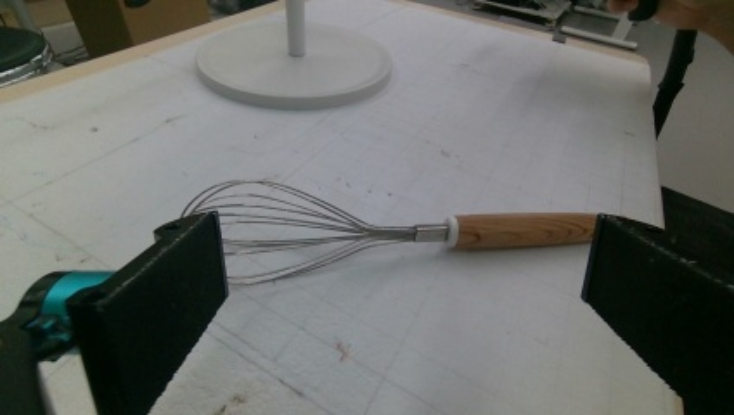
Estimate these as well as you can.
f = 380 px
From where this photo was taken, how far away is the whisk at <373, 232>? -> It's roughly 0.224 meters from the lens.
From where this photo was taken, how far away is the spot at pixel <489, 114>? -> It's roughly 0.368 meters from the lens.
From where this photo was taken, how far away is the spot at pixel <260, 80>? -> It's roughly 0.361 meters from the lens.
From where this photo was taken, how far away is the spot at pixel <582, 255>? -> It's roughly 0.237 meters from the lens.
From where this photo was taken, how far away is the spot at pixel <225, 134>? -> It's roughly 0.307 meters from the lens.
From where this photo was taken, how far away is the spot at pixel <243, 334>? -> It's roughly 0.177 meters from the lens.
